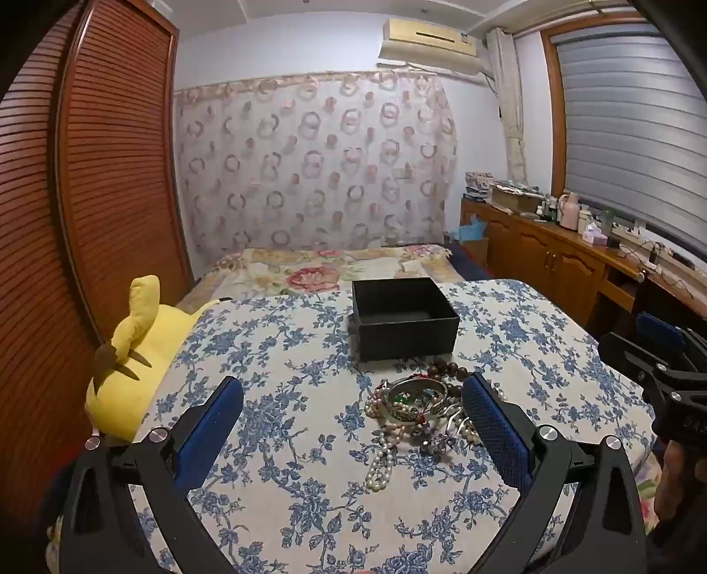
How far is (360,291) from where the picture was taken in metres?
0.428

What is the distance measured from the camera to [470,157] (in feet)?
6.659

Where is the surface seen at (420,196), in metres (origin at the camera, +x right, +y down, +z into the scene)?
(0.567, -0.880, 2.130)

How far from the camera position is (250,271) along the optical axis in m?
1.281

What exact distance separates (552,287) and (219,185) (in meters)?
2.474

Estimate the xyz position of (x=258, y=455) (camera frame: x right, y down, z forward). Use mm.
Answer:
(-91, 149, 219)

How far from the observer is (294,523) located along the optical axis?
0.161 metres

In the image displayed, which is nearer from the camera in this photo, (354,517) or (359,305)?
(354,517)

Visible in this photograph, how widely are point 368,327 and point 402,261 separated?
1.151m

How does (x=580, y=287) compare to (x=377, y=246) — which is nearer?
(x=580, y=287)

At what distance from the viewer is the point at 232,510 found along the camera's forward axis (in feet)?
0.535

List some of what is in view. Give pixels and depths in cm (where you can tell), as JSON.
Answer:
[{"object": "metal bangle", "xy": [416, 399]}, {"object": "pearl strand", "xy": [383, 463]}, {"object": "black box", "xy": [404, 326], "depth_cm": 32.0}, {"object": "table", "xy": [273, 508], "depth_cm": 17.1}]

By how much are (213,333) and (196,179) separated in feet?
6.683

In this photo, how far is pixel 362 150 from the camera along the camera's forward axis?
1.929 meters

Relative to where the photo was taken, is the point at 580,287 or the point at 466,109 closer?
the point at 580,287

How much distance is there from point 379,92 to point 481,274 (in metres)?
1.659

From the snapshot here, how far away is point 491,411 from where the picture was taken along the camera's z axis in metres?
0.079

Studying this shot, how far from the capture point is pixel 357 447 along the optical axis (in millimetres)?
232
